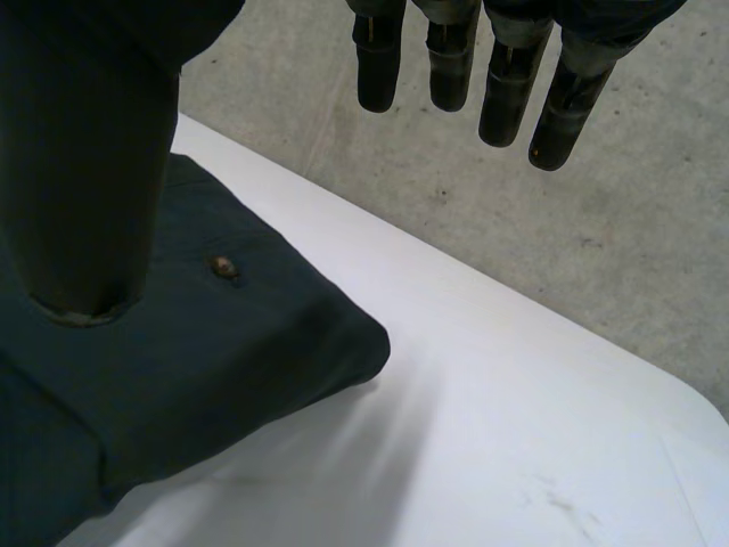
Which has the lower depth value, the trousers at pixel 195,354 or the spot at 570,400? The nearer to the camera, of the trousers at pixel 195,354 and the spot at 570,400, is the trousers at pixel 195,354.
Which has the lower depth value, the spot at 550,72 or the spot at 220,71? The nearer to the camera, of the spot at 550,72 and the spot at 220,71, is the spot at 550,72.
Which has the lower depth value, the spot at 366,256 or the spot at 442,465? The nearer to the camera, of the spot at 366,256 and the spot at 442,465, is the spot at 442,465.
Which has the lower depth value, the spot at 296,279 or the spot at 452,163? The nearer to the camera, of the spot at 296,279 and the spot at 452,163, is the spot at 296,279.
